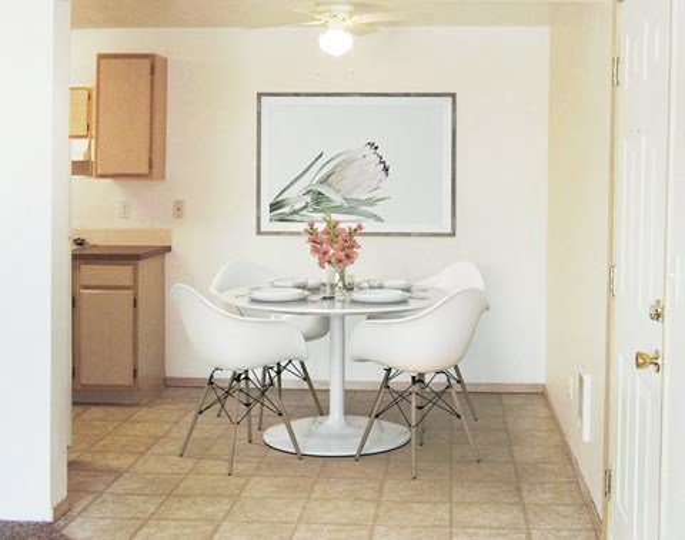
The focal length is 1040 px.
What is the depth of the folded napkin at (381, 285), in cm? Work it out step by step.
Edges: (357, 283), (411, 285)
True span ≈ 27.2 cm
Span in pixels = √((411 - 357)² + (285 - 283)²) = 54 px
Depth = focal length × true span / span in pixels = 1040 × 27.2 / 54 = 523.9 cm
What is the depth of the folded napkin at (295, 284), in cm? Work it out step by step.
Edges: (271, 281), (321, 285)
True span ≈ 25.0 cm
Span in pixels = √((321 - 271)² + (285 - 281)²) = 50 px
Depth = focal length × true span / span in pixels = 1040 × 25.0 / 50 = 520.0 cm
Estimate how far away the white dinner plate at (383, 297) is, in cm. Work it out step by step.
Edges: (350, 296), (408, 296)
True span ≈ 26.3 cm
Span in pixels = 408 - 350 = 58 px
Depth = focal length × true span / span in pixels = 1040 × 26.3 / 58 = 471.6 cm
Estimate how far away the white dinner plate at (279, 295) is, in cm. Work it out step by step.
Edges: (249, 294), (308, 294)
True span ≈ 27.4 cm
Span in pixels = 308 - 249 = 59 px
Depth = focal length × true span / span in pixels = 1040 × 27.4 / 59 = 483.0 cm
